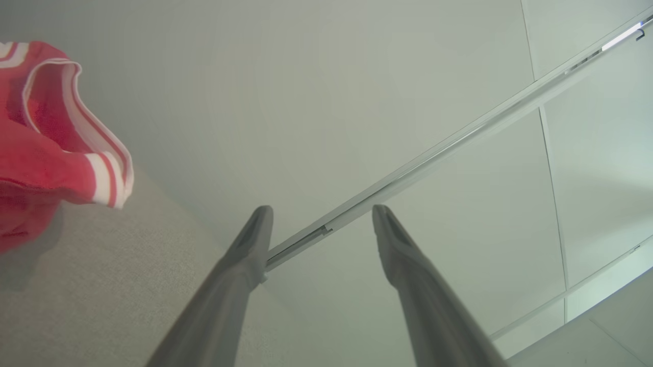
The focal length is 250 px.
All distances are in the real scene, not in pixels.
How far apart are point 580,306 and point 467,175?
105.2 centimetres

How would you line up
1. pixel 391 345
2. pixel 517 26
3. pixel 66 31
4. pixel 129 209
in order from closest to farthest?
1. pixel 129 209
2. pixel 66 31
3. pixel 517 26
4. pixel 391 345

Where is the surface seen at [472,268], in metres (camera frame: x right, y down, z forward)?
(0.544, 0.340, 0.931)

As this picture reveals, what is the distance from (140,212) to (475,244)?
985 mm

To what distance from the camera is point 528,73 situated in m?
0.70

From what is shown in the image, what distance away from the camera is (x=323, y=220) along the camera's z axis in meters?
0.76

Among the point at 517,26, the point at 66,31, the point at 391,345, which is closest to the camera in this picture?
the point at 66,31

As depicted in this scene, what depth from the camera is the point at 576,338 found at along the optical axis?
1.09 m

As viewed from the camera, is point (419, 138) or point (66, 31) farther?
point (419, 138)

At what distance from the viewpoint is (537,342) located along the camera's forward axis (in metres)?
1.16

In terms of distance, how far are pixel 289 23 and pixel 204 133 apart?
1.043ft

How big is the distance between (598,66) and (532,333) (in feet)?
3.80

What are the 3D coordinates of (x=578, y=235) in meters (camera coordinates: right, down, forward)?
(1.020, 0.232, 0.974)

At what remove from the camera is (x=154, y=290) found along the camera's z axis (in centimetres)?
25.2

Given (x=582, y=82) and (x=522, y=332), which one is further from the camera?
(x=522, y=332)

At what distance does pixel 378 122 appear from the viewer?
2.213 feet

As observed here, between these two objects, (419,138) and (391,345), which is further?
(391,345)

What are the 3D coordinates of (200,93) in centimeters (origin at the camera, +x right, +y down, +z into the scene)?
(-28.4, -19.1, 56.2)

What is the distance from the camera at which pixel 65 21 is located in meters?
0.46

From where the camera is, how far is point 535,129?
771mm

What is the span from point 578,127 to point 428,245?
0.63 m

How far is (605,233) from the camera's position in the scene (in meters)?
1.00

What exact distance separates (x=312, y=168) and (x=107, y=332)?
53.7 cm
